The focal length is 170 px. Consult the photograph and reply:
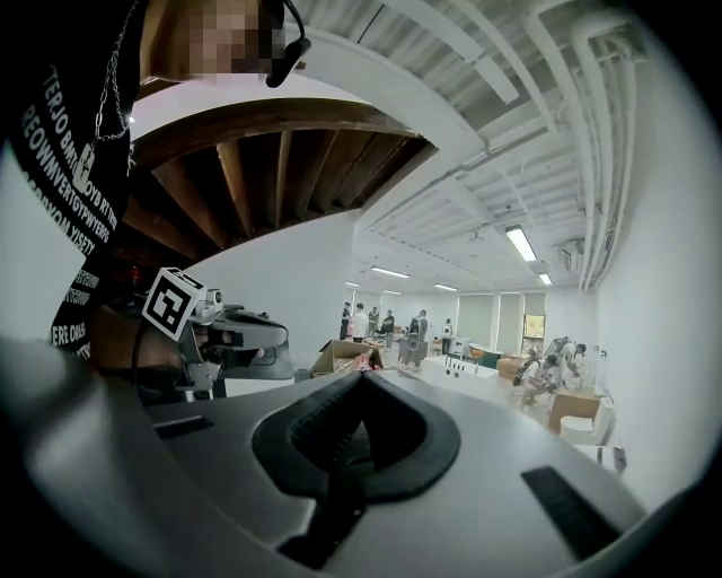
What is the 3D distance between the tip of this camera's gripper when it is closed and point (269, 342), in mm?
163

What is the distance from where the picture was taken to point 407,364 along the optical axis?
4.756 meters

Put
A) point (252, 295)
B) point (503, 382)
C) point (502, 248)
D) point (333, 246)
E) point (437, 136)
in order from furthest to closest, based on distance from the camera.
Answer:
point (503, 382)
point (502, 248)
point (333, 246)
point (252, 295)
point (437, 136)

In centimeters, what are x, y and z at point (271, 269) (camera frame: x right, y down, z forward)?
(-96.0, -19.4, 164.9)

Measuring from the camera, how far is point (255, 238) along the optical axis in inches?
60.56

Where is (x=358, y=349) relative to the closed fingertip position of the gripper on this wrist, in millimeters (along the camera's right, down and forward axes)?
(-42, 551, 1506)

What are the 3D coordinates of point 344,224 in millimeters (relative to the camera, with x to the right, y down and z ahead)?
(-237, -814, 2090)

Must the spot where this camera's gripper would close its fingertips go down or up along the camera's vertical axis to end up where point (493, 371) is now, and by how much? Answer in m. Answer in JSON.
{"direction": "down", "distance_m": 1.571}

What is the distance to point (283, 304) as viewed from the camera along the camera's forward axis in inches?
67.86

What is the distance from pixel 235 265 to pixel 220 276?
0.582ft

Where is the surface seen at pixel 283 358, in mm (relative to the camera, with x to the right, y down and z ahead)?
(-312, 277, 606)

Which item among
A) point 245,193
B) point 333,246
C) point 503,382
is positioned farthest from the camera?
point 503,382

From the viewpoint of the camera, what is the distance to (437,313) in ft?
18.534

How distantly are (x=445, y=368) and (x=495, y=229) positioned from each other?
2.782 m

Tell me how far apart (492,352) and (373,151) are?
18.894ft

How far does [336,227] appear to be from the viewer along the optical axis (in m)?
2.031

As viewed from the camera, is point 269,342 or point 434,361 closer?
point 269,342

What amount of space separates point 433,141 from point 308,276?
169.4 centimetres

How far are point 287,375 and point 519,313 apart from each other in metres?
5.863

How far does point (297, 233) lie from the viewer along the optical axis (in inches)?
69.67

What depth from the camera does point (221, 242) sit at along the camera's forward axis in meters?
1.263

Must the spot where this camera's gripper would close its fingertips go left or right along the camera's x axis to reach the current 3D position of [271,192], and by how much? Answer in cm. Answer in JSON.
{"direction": "left", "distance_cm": 63.8}

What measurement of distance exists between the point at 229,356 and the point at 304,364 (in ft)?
4.602

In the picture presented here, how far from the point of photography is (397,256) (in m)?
4.107

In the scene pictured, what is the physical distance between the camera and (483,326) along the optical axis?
4.660 metres

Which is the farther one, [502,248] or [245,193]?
[502,248]

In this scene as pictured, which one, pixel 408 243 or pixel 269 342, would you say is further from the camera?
pixel 408 243
